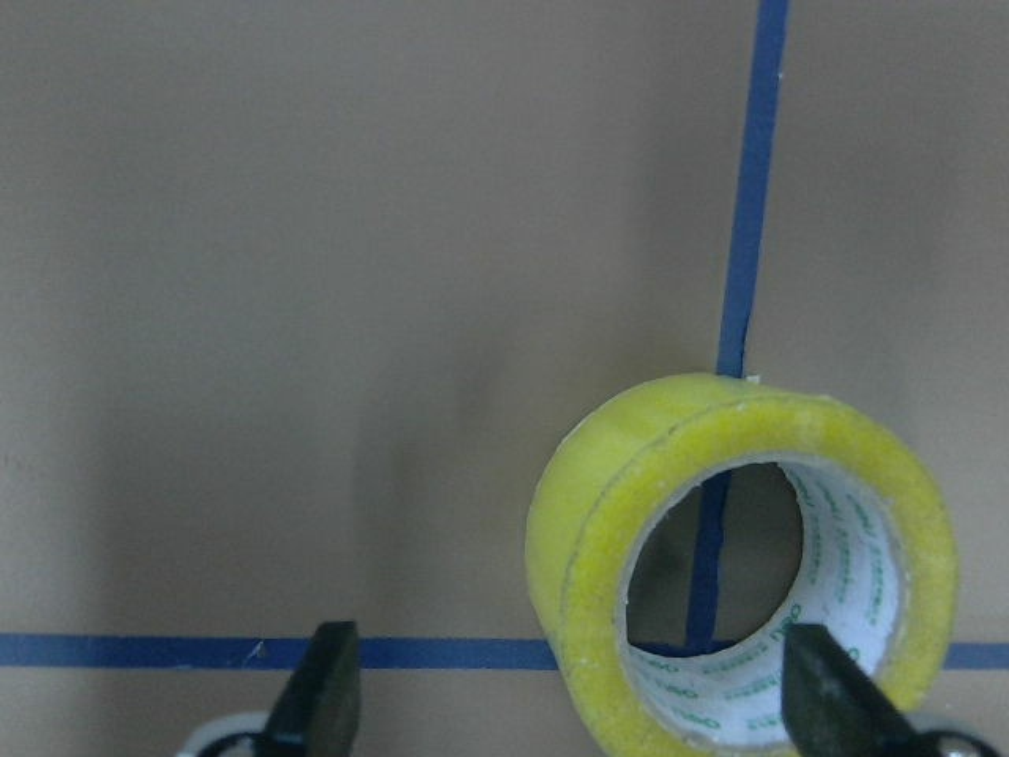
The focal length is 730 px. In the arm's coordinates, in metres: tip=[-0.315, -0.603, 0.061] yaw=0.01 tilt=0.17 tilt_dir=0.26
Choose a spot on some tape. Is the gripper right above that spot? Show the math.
Tape: pixel (877, 566)
Spot straight below the gripper: (532, 582)
Offset right in the picture ~ 0.099 m
Offset up in the picture ~ -0.001 m
Picture right, in the arm's axes = (cos(yaw), sin(yaw)) = (cos(0.01), sin(0.01)) = (1.000, 0.010)
Picture up, in the arm's axes = (-sin(yaw), cos(yaw)) = (-0.010, 1.000)
Move = offset right * picture right + offset up * picture up = 0.099 * (1.000, 0.010) + (-0.001) * (-0.010, 1.000) = (0.099, 0.000) m
New position = tip + move = (-0.315, -0.603) + (0.099, 0.000) = (-0.216, -0.603) m
Distance to move = sqrt(0.099**2 + 0.000**2) = 0.099 m
Lined up (within 0.02 m)? 0.099 >= 0.02, so no
